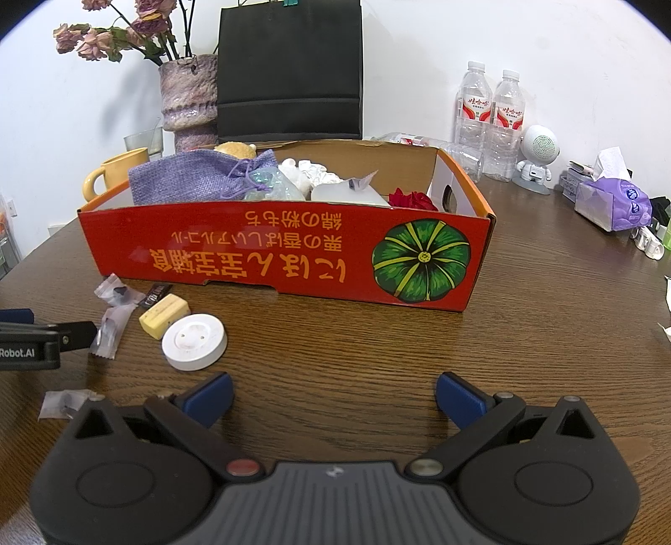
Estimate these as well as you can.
Going straight from the red cardboard box at (272, 247) to the yellow block at (163, 315) covers 8.4 centimeters.
In this image, the depth of the red cardboard box at (272, 247) is roughly 19.0 centimeters.
Looking at the purple pouch at (196, 180) and the yellow block at (163, 315), the camera sits closer to the yellow block.
A straight line from the white round disc at (193, 342) to the purple pouch at (196, 180) would be 13.2 centimeters long.
Measured in 3D, the distance from the black bag at (289, 71) to the spot at (316, 416) is 50.6 centimeters.
The distance of the spot at (402, 115) from the spot at (342, 170) is about 27.8 centimeters.
